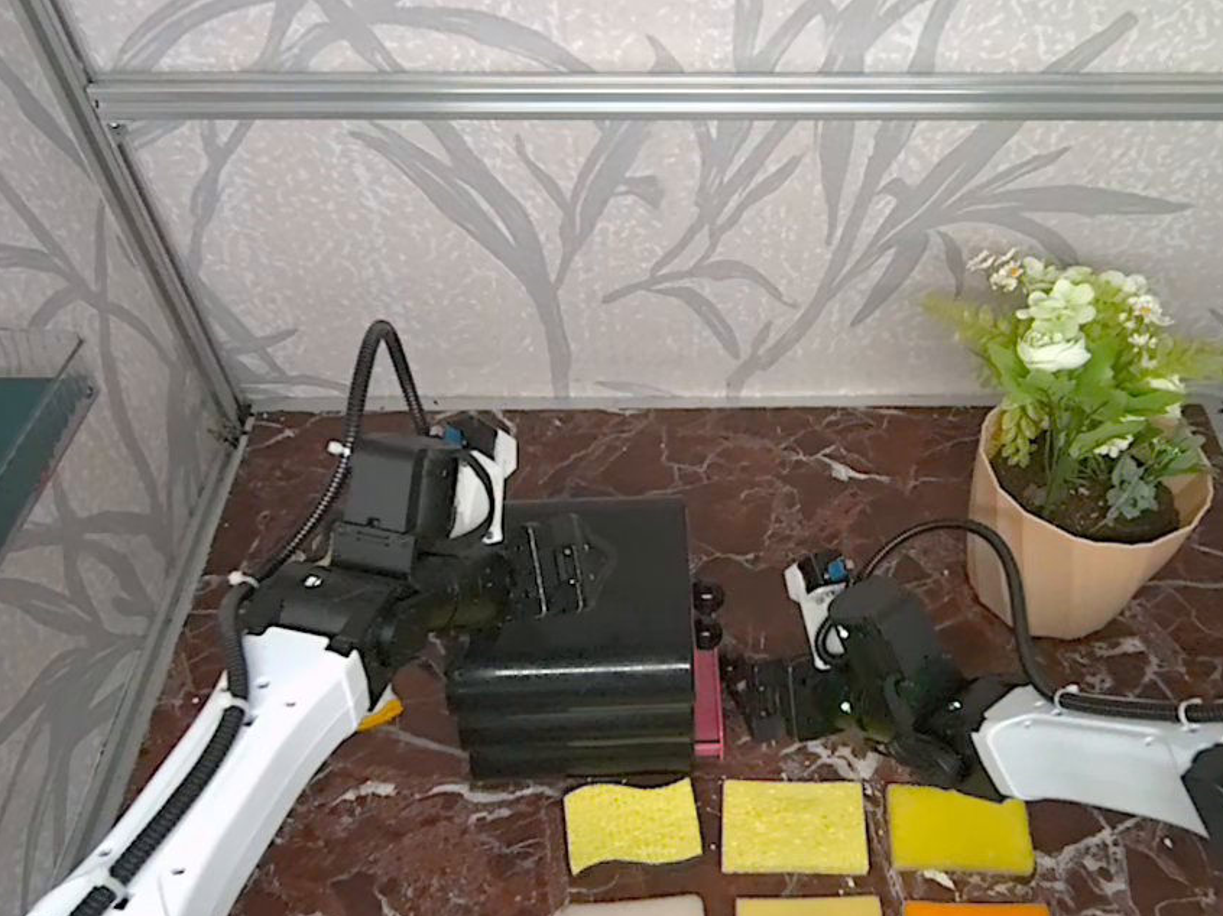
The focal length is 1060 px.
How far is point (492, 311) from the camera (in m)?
1.173
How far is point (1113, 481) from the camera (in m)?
0.955
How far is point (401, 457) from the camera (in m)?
0.619
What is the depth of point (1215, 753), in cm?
51.3
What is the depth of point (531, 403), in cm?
125.3
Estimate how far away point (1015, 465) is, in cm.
100.5
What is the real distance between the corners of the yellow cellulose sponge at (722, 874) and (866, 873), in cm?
11.9
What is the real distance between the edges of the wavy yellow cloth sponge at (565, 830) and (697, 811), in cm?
11.1
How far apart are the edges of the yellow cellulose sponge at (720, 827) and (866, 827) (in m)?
0.123
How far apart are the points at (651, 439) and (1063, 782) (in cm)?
67.8
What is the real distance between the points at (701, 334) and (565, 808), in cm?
55.1
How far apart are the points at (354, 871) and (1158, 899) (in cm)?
66.6
